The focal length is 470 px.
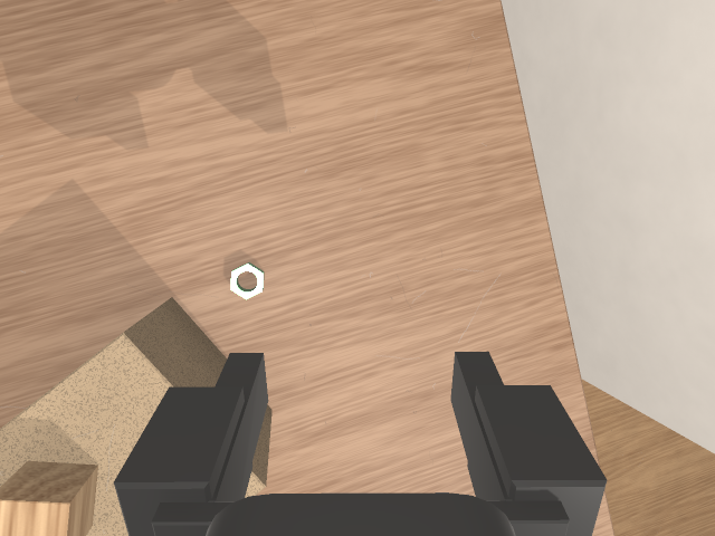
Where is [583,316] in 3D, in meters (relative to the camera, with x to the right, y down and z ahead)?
(0.344, 0.074, 0.720)

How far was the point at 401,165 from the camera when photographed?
30.4cm

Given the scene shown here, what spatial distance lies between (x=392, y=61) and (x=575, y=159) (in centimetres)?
42.7

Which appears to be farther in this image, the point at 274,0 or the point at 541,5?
the point at 541,5

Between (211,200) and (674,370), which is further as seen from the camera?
(674,370)

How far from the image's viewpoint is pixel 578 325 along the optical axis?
74.4cm

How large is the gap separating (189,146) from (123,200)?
5.1 centimetres

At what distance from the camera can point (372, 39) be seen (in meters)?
0.29

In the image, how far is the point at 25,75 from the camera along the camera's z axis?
268 millimetres

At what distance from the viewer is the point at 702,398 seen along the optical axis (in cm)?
53.2

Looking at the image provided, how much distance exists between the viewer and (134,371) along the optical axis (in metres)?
0.21

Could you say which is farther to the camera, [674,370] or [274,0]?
[674,370]

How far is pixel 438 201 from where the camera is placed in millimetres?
311

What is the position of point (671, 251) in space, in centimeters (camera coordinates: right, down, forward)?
(34.0, -1.8, 51.3)

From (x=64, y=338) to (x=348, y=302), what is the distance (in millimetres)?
174

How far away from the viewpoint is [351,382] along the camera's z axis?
316 millimetres

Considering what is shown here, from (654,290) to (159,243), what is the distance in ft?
1.78

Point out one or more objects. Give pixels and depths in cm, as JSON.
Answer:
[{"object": "box", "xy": [120, 407], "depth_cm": 20.8}, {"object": "cube", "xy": [48, 499], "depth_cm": 18.2}, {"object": "nut", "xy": [247, 292], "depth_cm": 28.9}]
